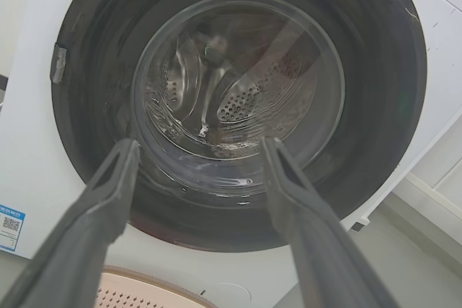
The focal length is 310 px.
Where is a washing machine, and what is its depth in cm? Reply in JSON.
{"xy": [315, 28], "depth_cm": 40.1}
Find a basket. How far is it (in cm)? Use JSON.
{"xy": [141, 302], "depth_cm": 55.5}
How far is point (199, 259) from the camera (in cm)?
58.8
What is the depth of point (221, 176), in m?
0.531
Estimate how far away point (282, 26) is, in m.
0.421
